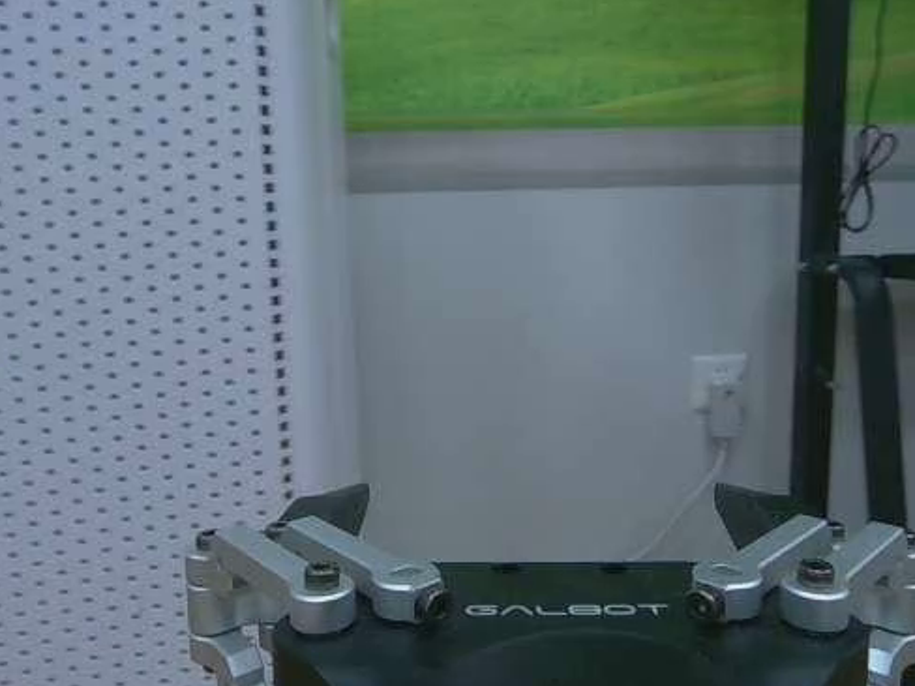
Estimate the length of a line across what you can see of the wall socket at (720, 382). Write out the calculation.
Real size ≈ 8.0 cm
Edges: (690, 382), (743, 382)
Size in pixels = 743 - 690 = 53 px
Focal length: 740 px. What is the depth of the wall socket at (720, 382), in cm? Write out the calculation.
Distance = focal length · real size / size in pixels = 740 · 8.0 / 53 = 111.7 cm
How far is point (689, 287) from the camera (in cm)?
111.8
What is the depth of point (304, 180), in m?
0.565
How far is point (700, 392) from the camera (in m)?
1.134
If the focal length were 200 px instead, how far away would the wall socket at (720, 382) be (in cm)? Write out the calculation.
Distance = focal length · real size / size in pixels = 200 · 8.0 / 53 = 30.2 cm
